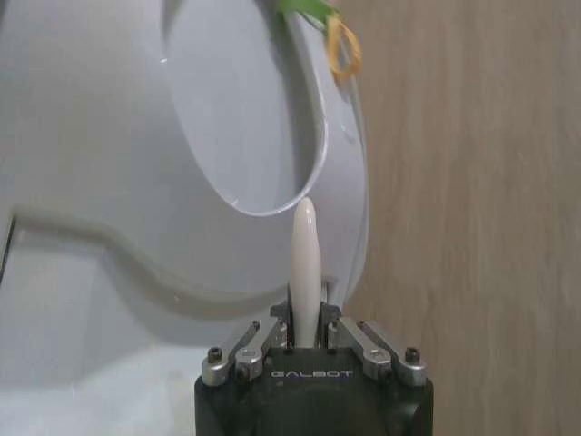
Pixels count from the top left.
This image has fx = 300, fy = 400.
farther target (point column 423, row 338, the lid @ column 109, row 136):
point column 423, row 338
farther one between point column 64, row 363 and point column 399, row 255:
point column 399, row 255
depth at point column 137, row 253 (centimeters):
24.5
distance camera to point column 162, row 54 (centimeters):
23.9
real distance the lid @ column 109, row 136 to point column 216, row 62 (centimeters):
18.2
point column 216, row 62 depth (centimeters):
36.2
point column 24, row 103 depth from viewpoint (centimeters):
18.6
